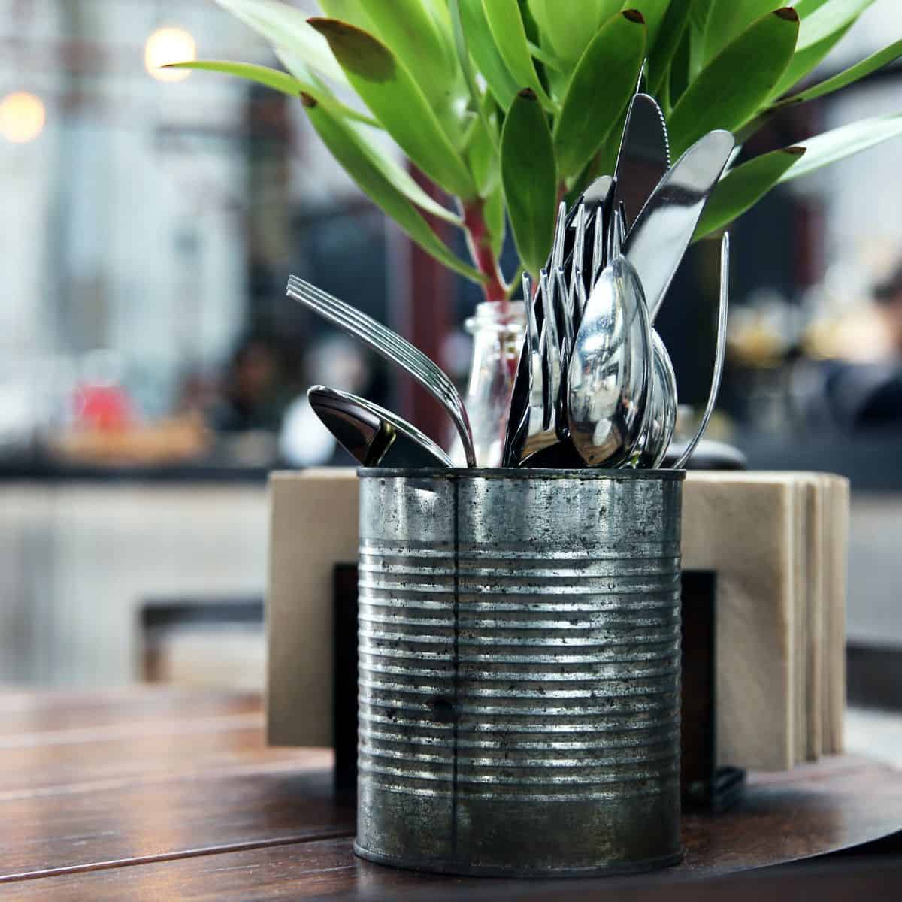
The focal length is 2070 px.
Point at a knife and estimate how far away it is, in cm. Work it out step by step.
Location: (676, 215)
Edges: (652, 321), (718, 130)
Span in pixels = √((718 − 652)² + (321 − 130)²) = 202 px
Real span ≈ 6.3 cm
Depth = focal length × real span ÷ span in pixels = 2070 × 6.3 ÷ 202 = 64.6 cm
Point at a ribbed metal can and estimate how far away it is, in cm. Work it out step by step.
Location: (520, 671)
Edges: (517, 873), (520, 473)
Span in pixels = √((520 − 517)² + (873 − 473)²) = 400 px
Real span ≈ 11.8 cm
Depth = focal length × real span ÷ span in pixels = 2070 × 11.8 ÷ 400 = 61.1 cm
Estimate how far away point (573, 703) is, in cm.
60.7
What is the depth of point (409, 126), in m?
0.708
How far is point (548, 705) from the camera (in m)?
0.605
